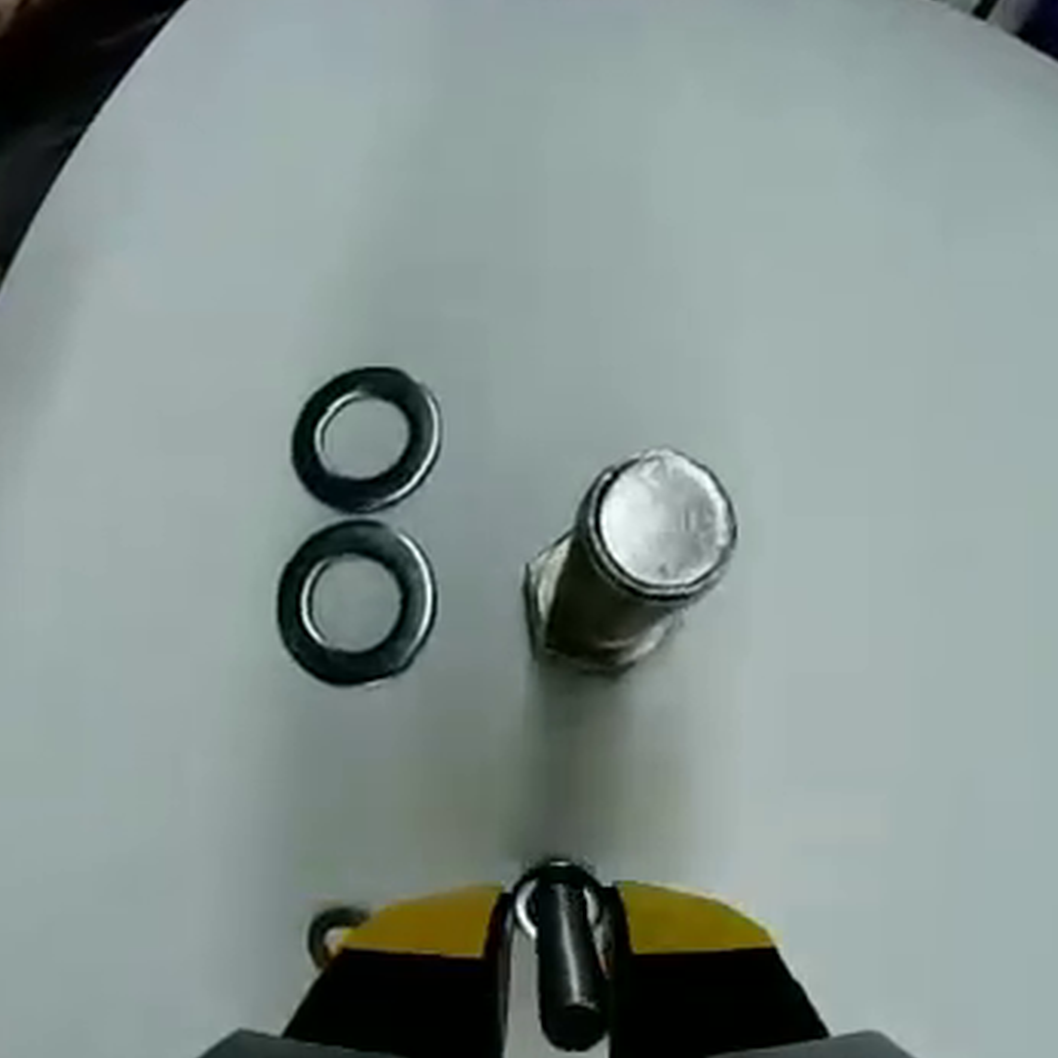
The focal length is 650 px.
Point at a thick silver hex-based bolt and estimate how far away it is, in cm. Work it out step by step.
Position in the image: (649, 548)
Edges: (574, 522), (684, 610)
Size in the image = sqrt((684 - 574)^2 + (610 - 522)^2) = 141 px
Real size ≈ 1.7 cm
Depth = focal length * real size / size in the image = 650 * 1.7 / 141 = 7.8 cm
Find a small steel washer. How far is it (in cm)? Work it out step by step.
Position in the image: (371, 383)
Edges: (312, 493), (420, 384)
Size in the image = sqrt((420 - 312)^2 + (493 - 384)^2) = 153 px
Real size ≈ 3.6 cm
Depth = focal length * real size / size in the image = 650 * 3.6 / 153 = 15.3 cm
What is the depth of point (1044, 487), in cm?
14.7
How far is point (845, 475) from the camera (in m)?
0.15
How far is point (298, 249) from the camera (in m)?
0.15
